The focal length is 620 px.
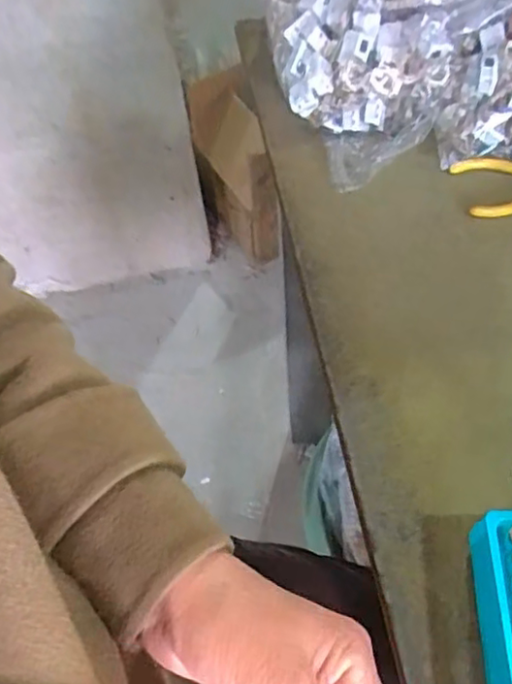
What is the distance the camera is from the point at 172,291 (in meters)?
1.373

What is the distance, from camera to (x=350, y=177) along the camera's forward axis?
511mm

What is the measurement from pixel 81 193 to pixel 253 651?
3.704ft

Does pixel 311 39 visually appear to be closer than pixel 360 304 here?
No

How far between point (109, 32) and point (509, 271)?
0.755m

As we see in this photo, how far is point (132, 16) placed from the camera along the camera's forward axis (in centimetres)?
96.9

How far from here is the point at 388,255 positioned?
45.6 centimetres

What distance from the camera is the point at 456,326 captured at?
0.416 m

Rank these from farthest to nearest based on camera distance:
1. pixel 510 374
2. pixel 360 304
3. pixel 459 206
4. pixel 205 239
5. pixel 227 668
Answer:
pixel 205 239
pixel 459 206
pixel 360 304
pixel 510 374
pixel 227 668

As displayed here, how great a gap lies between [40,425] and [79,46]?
2.814ft

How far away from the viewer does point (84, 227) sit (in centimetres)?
129.0

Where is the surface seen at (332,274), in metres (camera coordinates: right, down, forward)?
(0.056, -0.047, 0.452)

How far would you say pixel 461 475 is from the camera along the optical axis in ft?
1.163

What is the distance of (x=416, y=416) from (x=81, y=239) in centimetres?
105.1

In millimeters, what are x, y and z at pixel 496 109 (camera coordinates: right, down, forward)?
(190, -180, 492)

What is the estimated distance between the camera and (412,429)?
374 mm

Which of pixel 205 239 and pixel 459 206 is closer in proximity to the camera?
pixel 459 206

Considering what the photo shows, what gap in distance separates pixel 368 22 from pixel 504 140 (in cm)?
13.7

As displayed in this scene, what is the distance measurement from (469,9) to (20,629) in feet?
1.506

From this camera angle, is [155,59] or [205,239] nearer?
[155,59]

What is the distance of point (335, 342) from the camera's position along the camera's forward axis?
16.46 inches

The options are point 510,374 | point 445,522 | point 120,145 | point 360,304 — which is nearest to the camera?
point 445,522

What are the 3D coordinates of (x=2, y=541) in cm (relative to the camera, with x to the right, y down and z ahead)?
(-7.9, 6.4, 19.9)
